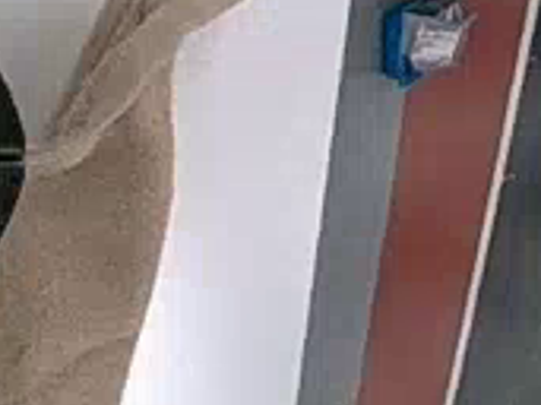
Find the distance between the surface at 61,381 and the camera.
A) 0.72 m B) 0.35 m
B
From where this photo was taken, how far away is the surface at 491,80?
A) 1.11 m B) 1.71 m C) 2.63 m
C
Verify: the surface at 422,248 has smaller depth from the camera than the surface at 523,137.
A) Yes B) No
A
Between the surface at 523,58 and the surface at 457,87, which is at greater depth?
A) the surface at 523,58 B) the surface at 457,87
A
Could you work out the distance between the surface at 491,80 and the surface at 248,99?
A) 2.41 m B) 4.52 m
A
